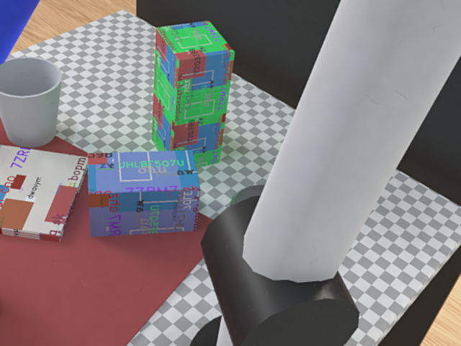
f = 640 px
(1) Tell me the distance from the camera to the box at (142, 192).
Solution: Somewhere near 0.711 meters.
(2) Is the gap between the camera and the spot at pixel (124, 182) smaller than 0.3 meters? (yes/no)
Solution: No.
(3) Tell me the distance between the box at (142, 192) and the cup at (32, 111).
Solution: My estimate is 0.200 meters.
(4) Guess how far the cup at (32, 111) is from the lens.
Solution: 0.798 meters, roughly.
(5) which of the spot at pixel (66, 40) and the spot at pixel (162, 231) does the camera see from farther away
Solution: The spot at pixel (66, 40) is the farther one.
